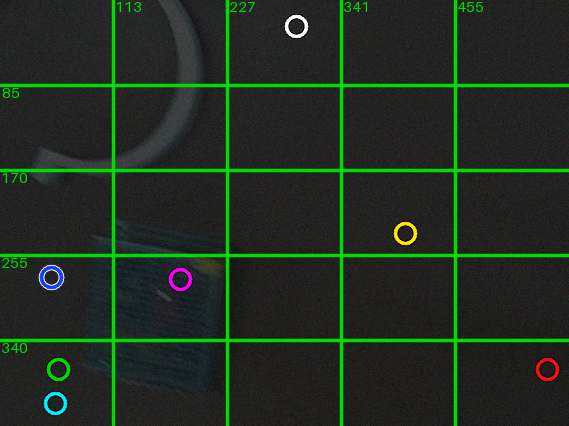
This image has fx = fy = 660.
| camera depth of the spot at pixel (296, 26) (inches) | 20 |
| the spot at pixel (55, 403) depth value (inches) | 23 |
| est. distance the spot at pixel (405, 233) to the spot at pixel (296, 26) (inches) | 7 |
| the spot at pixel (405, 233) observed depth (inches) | 20 |
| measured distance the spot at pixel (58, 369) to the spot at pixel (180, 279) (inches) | 6 |
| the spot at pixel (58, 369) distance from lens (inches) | 23 |
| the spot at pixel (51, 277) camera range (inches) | 22 |
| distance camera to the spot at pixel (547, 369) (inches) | 20 |
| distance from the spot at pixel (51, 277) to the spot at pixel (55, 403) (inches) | 5 |
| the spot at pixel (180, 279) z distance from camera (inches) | 20 |
